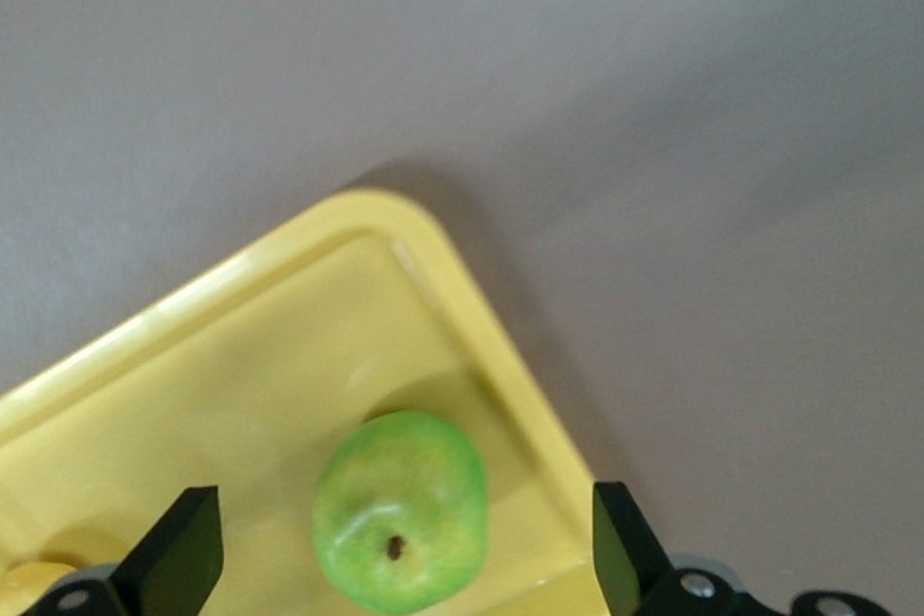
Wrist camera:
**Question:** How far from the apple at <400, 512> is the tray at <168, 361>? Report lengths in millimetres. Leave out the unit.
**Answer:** 136

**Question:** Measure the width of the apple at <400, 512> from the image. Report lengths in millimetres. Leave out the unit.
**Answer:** 73

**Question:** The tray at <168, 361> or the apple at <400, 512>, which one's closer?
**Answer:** apple

